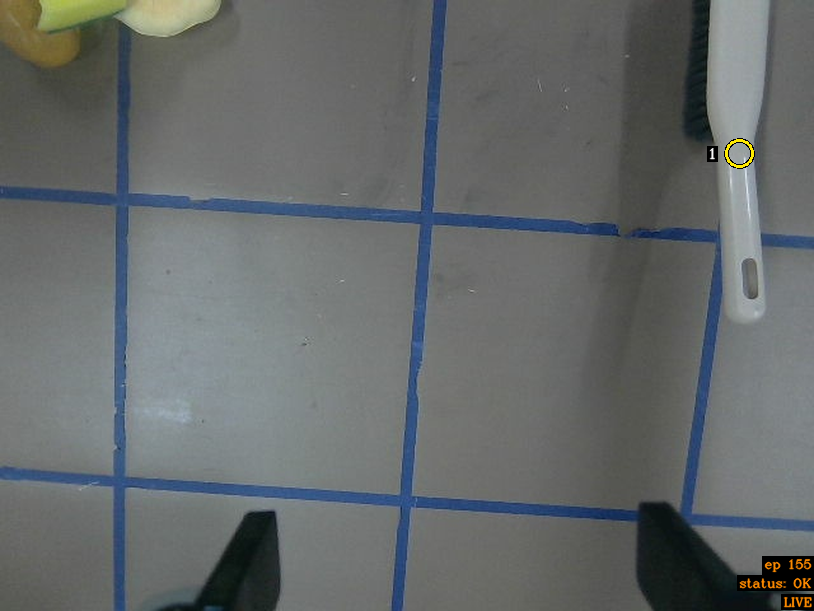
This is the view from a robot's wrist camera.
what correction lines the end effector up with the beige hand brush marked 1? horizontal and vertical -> 21.4 cm right; 13.8 cm up
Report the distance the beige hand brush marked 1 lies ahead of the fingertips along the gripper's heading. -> 26.4 cm
